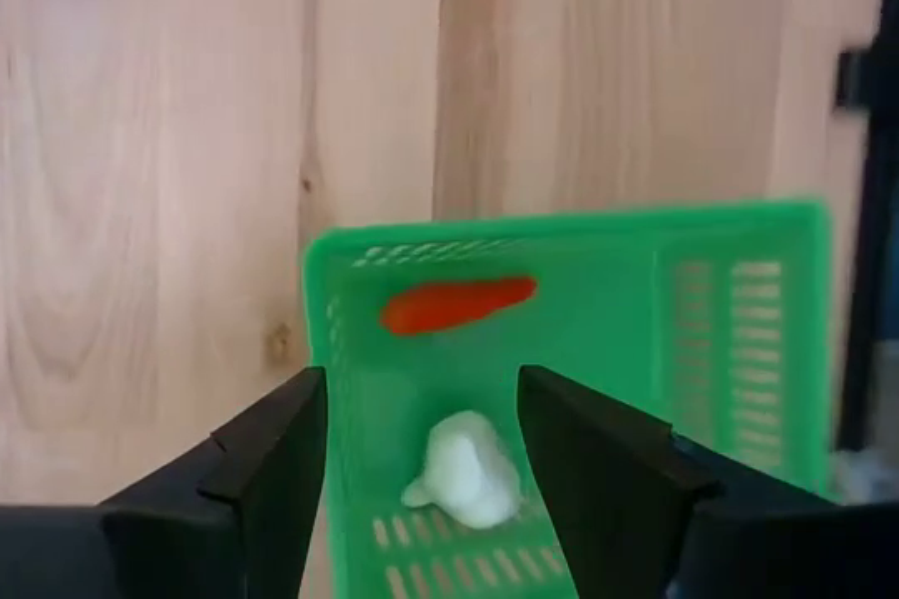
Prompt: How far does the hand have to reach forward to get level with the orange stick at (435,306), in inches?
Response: 3.0 inches

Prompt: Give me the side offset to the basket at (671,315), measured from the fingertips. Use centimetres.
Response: 10.6 centimetres to the right

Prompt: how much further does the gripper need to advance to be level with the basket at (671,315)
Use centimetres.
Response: 9.7 centimetres

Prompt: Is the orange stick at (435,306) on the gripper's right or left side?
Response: right

